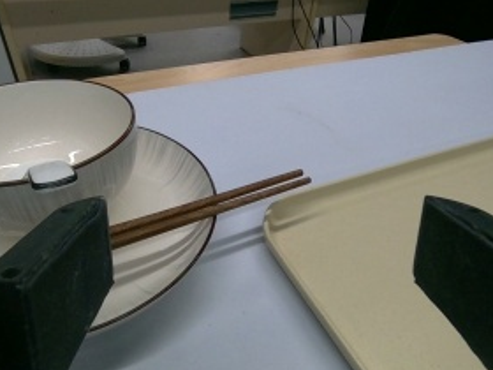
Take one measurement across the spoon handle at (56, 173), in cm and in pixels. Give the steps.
Physical size ≈ 1.6 cm
Opposite edges: (29, 179), (72, 170)
Size in the image = √((72 - 29)² + (179 - 170)²) = 44 px
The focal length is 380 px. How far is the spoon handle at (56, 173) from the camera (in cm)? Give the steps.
Depth = focal length · physical size / size in the image = 380 · 1.6 / 44 = 13.8 cm
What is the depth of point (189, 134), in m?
0.345
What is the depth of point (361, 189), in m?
0.291
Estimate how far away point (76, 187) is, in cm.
18.6
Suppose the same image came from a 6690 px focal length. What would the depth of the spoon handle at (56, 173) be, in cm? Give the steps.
Depth = focal length · physical size / size in the image = 6690 · 1.6 / 44 = 243.3 cm
